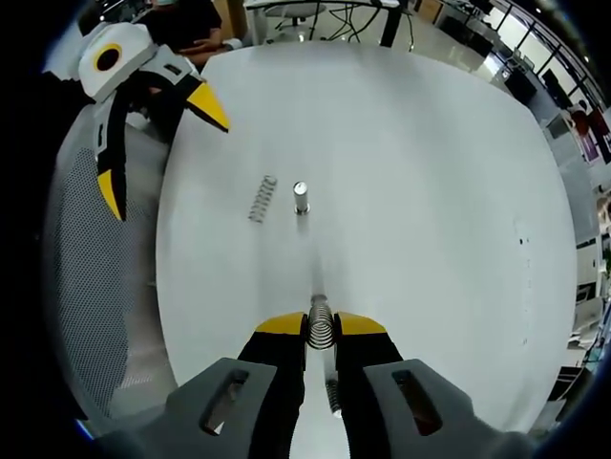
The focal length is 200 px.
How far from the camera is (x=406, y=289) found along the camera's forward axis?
8.02 inches

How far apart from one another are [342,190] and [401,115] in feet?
0.57

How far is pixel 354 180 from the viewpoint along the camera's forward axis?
233 millimetres

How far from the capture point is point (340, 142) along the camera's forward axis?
0.24 metres

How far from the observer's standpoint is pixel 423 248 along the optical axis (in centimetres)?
21.5

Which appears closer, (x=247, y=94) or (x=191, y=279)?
(x=191, y=279)

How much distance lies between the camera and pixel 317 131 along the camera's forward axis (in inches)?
9.79

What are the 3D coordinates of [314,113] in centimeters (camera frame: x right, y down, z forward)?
(0.2, -15.8, 25.7)

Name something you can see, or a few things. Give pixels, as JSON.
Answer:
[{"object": "held spring", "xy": [324, 333]}]

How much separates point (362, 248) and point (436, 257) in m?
0.10

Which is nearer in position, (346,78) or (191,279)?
(191,279)

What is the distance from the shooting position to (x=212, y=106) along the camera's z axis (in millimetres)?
127

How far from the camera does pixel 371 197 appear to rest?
0.23m

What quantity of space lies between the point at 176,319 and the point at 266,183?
0.671 ft

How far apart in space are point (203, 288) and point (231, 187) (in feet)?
0.40

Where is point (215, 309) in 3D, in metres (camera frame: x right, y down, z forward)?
(-0.109, 0.093, 0.193)

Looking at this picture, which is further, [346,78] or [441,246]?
[346,78]

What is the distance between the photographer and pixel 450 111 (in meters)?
0.28
